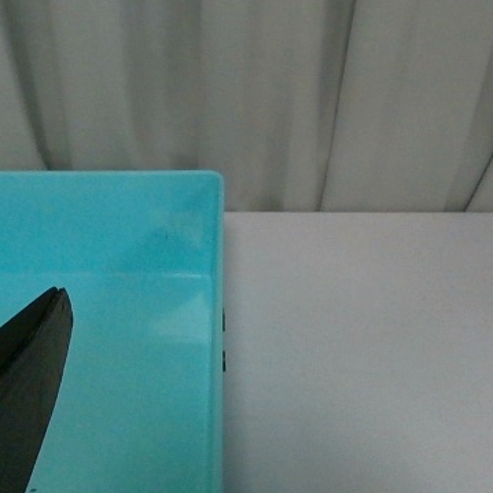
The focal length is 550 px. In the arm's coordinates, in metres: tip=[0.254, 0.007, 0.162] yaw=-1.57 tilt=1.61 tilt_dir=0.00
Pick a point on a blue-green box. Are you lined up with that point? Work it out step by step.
Blue-green box: at (70, 176)
Where the gripper would land if lowered straight down: below the image
Offset right in the image ≈ -0.132 m
Offset up in the image ≈ 0.305 m
Image right, in the arm's axes = (cos(yaw), sin(yaw)) = (cos(-1.57), sin(-1.57)) = (0.001, -1.000)
Image up, in the arm's axes = (-sin(yaw), cos(yaw)) = (1.000, 0.001)
Move = offset right × image right + offset up × image up = -0.132 × (0.001, -1.000) + 0.305 × (1.000, 0.001) = (0.305, 0.132) m
New position = tip + move = (0.254, 0.007) + (0.305, 0.132) = (0.559, 0.139) m
Distance to move = √(0.305² + 0.132²) = 0.332 m
Lined up (within 0.02 m)? 0.332 ≥ 0.02, so no
